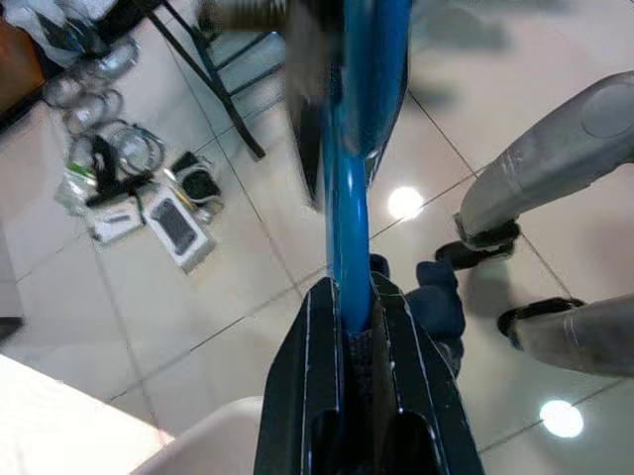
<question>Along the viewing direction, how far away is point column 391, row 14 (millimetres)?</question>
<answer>It's about 61 millimetres away.</answer>
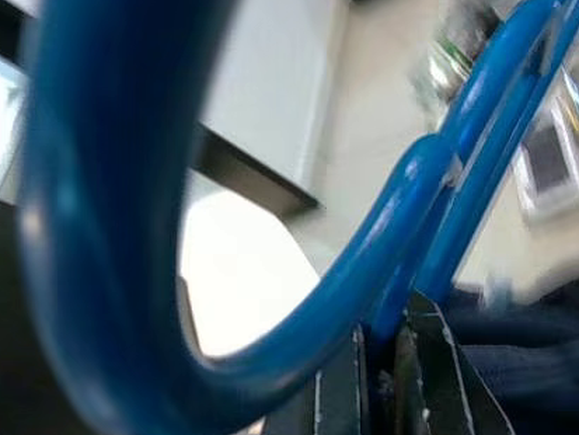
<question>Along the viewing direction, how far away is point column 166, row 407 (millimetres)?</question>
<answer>It's about 61 millimetres away.</answer>
